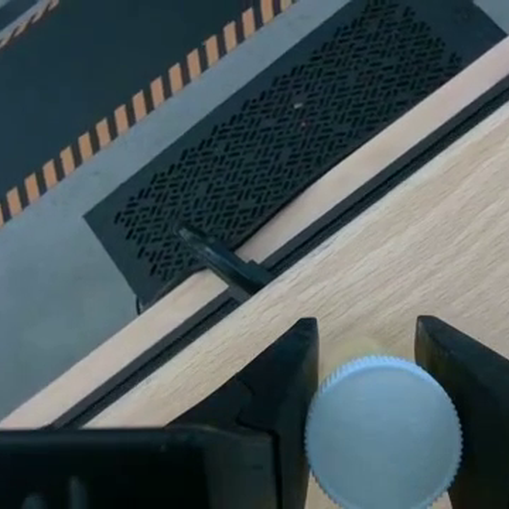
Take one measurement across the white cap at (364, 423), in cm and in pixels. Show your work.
Real span ≈ 2.5 cm
Opposite edges: (306, 423), (460, 423)
Span in the image = 460 − 306 = 154 px
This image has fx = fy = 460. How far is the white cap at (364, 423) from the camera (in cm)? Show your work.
Distance = focal length × real span / span in the image = 460 × 2.5 / 154 = 7.5 cm
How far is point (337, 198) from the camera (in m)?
0.299
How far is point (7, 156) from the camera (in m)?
1.298
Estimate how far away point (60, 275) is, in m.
1.233
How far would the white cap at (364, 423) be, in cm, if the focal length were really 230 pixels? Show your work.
Distance = focal length × real span / span in the image = 230 × 2.5 / 154 = 3.7 cm
